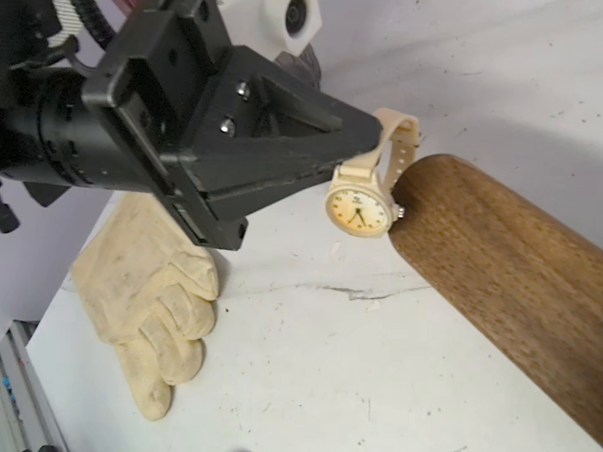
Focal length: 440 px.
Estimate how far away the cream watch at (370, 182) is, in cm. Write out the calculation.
Actual size ≈ 5.5 cm
Opposite edges: (355, 235), (393, 110)
Size in pixels = √((393 - 355)² + (235 - 110)²) = 131 px
Depth = focal length · actual size / size in pixels = 440 · 5.5 / 131 = 18.5 cm
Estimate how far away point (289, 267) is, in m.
0.343
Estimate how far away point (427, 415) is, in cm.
25.0
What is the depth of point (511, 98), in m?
0.283
